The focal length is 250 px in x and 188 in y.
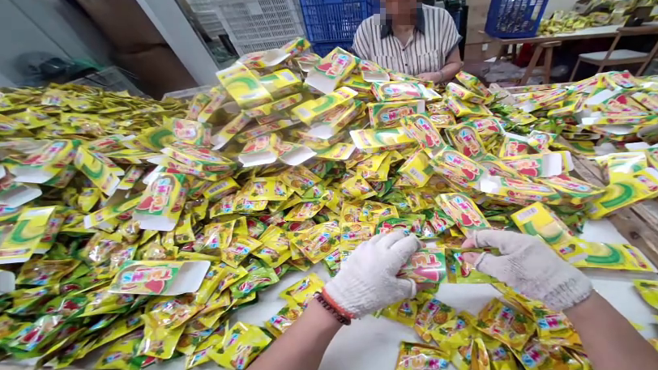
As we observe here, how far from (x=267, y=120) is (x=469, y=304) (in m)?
0.52

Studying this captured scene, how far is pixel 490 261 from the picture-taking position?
0.24 m

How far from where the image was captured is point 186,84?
330.6cm

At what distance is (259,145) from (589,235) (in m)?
0.59

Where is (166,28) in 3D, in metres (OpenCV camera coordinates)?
(-1.028, -1.368, 2.018)

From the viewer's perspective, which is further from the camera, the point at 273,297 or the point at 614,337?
the point at 273,297

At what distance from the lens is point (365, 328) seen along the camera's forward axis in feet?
1.05

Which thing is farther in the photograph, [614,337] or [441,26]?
[441,26]

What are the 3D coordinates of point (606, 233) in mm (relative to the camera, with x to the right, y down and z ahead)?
(456, 106, 330)

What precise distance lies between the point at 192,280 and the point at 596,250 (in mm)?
589

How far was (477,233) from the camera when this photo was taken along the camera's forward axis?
10.64 inches

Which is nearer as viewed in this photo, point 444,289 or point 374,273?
point 374,273

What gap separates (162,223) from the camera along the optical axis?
465mm

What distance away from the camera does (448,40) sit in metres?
0.98

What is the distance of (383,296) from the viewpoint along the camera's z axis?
270mm

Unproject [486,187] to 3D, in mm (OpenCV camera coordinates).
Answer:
(273, 4, 396)

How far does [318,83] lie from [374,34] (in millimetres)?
799

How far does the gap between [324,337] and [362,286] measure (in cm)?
7.3

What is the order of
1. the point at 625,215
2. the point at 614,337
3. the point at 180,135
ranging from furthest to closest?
the point at 180,135 → the point at 625,215 → the point at 614,337

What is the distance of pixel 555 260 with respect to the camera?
0.20 metres

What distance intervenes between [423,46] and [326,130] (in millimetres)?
894

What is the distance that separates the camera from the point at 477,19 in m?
3.10

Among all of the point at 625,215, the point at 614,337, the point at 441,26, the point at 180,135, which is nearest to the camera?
the point at 614,337
